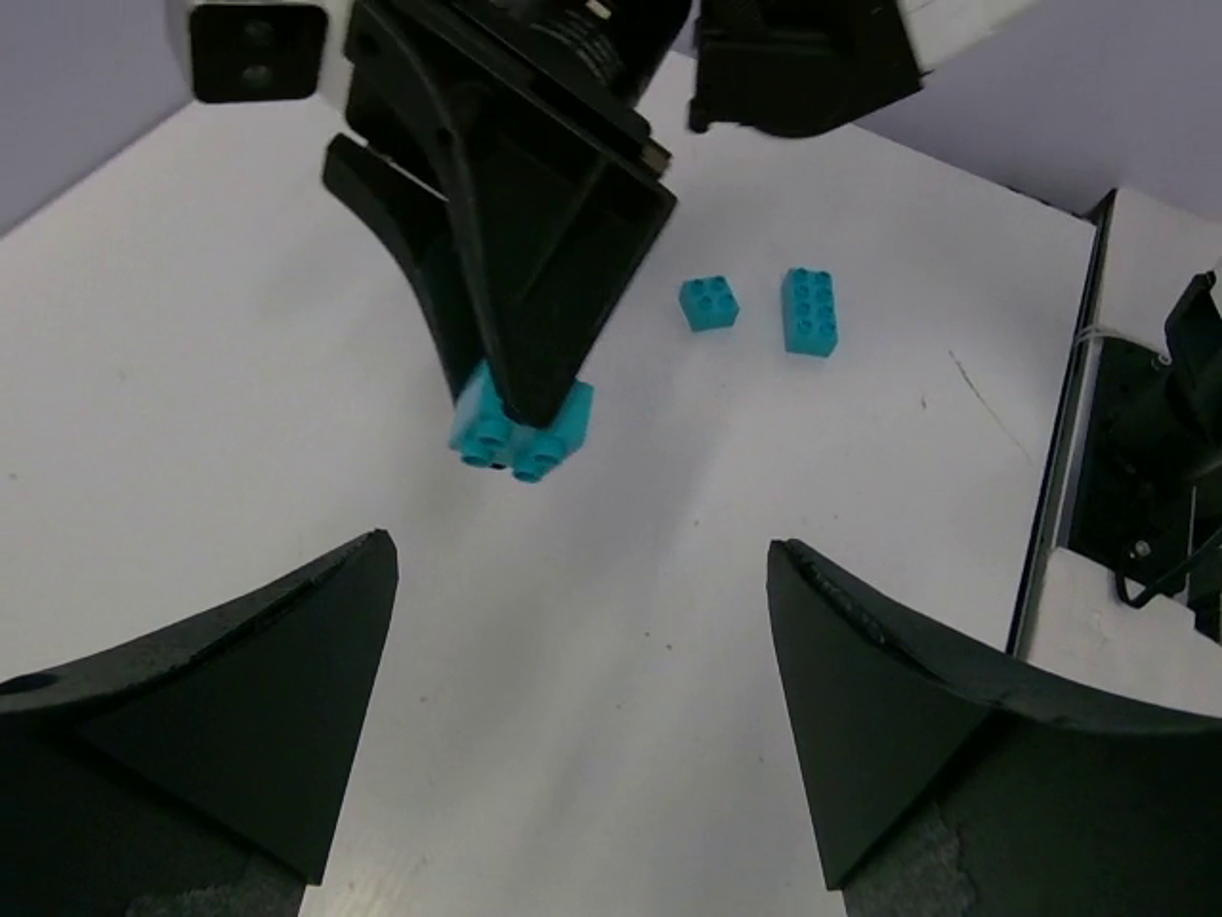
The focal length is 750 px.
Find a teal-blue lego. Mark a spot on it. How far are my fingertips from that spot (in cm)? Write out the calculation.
Where the fingertips would meet: pixel (578, 552), depth ~ 14.9 cm
Teal-blue lego: pixel (808, 297), depth ~ 53.1 cm
Forward = object depth - fingertip depth = 53.1 - 14.9 = 38.2 cm
Right of the fingertips ~ 14.8 cm
Down from the fingertips ~ -13.6 cm
Distance = sqrt(forward**2 + right**2 + down**2) = sqrt(38.2**2 + 14.8**2 + (-13.6)**2) = 43.2 cm
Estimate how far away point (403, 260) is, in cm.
24.0
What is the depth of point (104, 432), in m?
0.437
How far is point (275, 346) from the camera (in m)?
0.481
